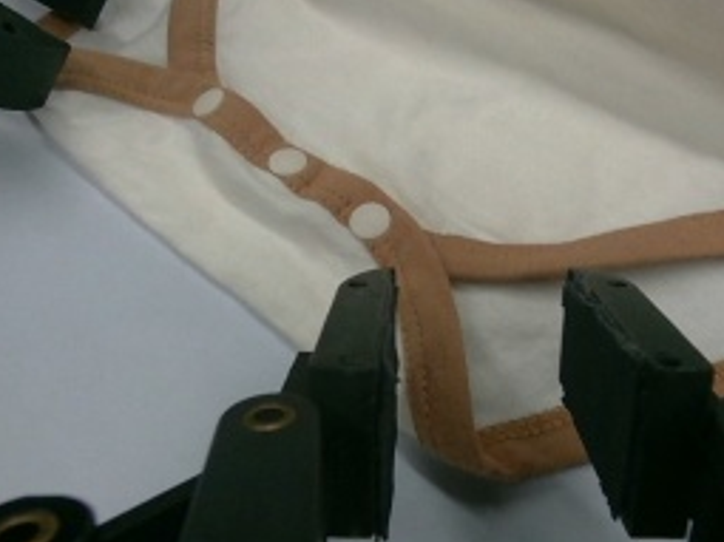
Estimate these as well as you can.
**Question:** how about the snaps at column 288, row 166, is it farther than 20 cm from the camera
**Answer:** no

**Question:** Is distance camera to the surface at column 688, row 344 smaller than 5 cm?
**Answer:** no

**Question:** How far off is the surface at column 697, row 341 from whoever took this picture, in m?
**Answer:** about 0.110 m

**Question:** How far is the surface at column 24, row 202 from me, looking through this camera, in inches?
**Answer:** about 6.1 in

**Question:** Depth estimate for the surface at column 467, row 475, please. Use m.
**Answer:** about 0.113 m

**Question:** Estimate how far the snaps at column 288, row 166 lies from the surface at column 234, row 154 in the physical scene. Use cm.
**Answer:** about 1.5 cm

